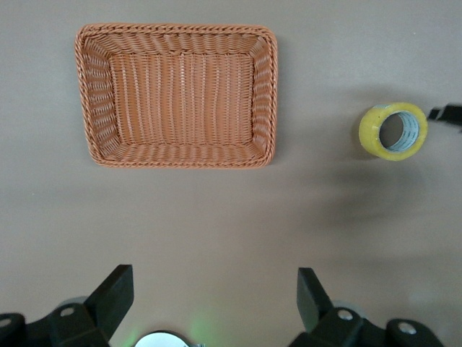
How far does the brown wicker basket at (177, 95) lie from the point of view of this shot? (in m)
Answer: approx. 0.547 m
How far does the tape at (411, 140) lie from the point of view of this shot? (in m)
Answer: approx. 0.543 m
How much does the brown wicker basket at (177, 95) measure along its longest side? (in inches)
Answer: approx. 13.5 in
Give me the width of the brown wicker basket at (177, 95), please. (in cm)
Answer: approx. 24.5 cm
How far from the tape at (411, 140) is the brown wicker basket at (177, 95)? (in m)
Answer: approx. 0.467 m
